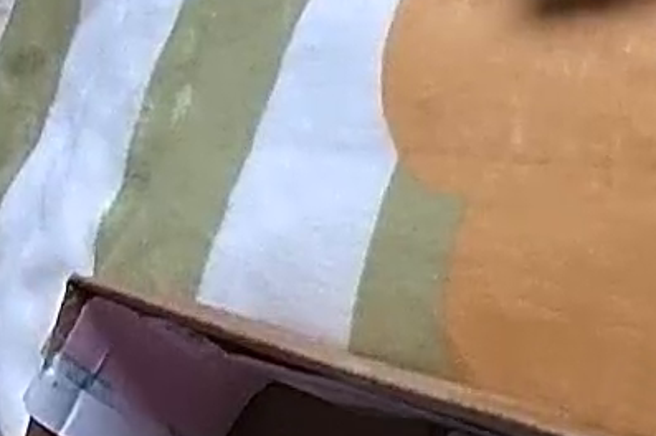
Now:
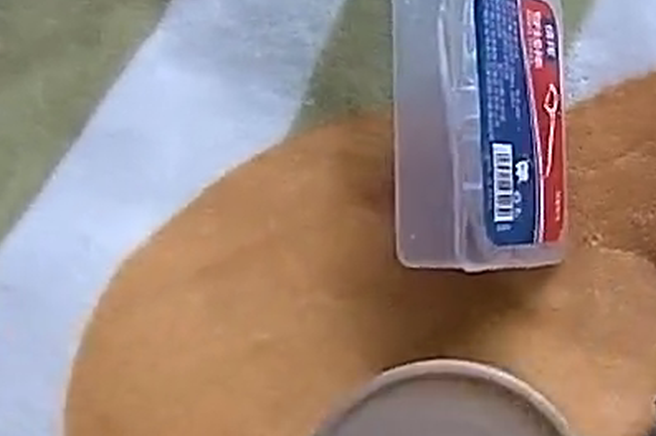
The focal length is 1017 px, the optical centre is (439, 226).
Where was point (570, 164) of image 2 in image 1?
out of view
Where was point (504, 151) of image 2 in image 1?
out of view
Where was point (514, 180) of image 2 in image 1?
out of view
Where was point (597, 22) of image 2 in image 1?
out of view
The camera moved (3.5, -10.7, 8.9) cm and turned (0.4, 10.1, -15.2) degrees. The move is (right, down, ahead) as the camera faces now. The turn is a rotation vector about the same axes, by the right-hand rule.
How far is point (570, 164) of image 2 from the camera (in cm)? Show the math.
Same point in image 1: out of view, so can't triangulate
Estimated depth ~ 27.6 cm
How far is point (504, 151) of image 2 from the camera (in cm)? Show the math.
Same point in image 1: out of view, so can't triangulate
Estimated depth ~ 24.5 cm
